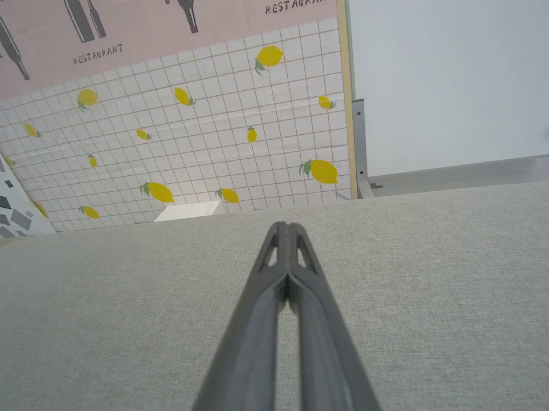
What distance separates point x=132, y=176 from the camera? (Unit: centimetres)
102.0 centimetres
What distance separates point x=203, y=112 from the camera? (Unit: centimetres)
86.5 centimetres
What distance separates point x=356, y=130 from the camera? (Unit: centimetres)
98.8 centimetres
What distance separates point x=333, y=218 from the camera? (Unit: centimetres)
37.5 centimetres
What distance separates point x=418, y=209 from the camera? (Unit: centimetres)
35.4 centimetres
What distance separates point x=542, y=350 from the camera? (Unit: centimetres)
17.6 centimetres
